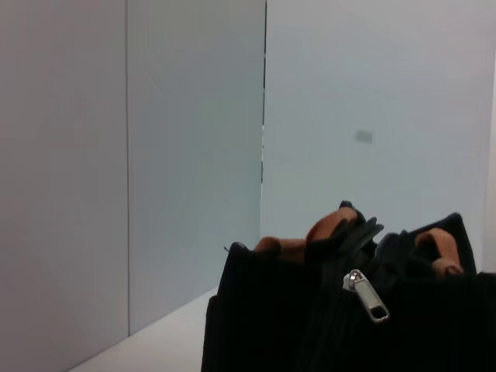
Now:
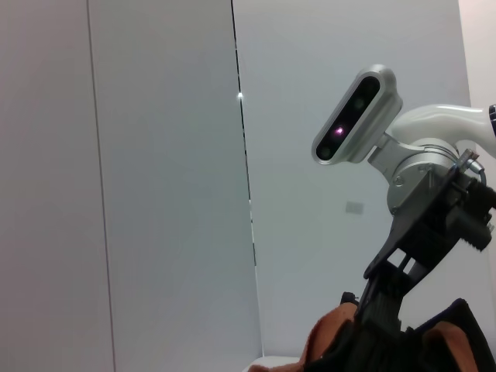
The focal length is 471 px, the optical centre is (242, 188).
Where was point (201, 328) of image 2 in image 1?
[206, 231]
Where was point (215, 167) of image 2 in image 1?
[233, 81]
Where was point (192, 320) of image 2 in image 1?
[199, 222]
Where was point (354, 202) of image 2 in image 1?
[365, 130]
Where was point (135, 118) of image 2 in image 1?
[160, 19]
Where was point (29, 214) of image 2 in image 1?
[59, 98]
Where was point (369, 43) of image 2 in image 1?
out of view
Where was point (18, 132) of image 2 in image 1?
[52, 17]
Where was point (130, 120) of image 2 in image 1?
[156, 20]
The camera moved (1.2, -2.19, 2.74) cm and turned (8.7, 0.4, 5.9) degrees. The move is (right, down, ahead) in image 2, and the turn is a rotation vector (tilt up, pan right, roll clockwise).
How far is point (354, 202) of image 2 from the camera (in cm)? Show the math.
In image 1: (365, 130)
Lens distortion: small
With the camera's turn undone = (365, 130) rotated by (-8.7, -0.4, -5.9) degrees = (358, 190)
Parallax in y = 190 - 202 = -12 px
Pixels from centre = 190 - 188 = 2 px
Depth = (focal length * move down - pixels from centre * move ahead) / parallax = (471 * (-2.19) - 2 * 2.74) / (-12) = (-1031.49 - 5.48) / (-12) = -1036.97 / (-12) = 86.4 cm
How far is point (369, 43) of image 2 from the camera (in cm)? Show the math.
In image 1: out of view, so can't triangulate
Depth: about 86.4 cm
